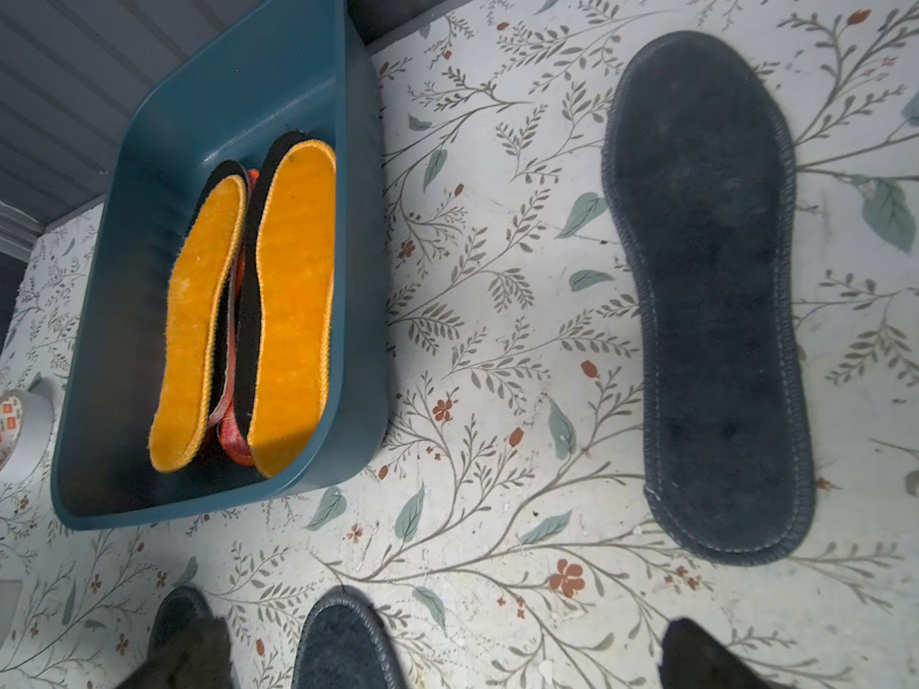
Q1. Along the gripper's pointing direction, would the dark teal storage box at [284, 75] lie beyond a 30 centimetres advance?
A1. Yes

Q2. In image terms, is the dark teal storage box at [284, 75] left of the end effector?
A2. Yes

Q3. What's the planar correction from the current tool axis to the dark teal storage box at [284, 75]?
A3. 14.0 centimetres left and 14.1 centimetres up

